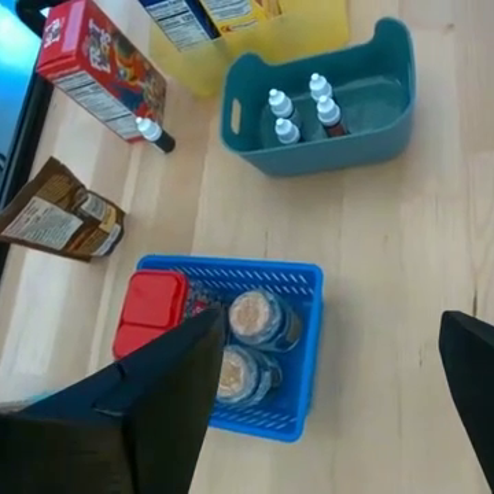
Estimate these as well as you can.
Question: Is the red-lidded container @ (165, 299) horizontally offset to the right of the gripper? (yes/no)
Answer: no

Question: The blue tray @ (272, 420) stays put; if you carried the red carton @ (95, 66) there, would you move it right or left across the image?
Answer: right

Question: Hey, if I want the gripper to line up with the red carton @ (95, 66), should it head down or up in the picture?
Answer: up

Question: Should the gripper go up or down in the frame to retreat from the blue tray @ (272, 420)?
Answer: up

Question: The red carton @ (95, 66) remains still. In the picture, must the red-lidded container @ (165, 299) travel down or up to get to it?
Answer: up

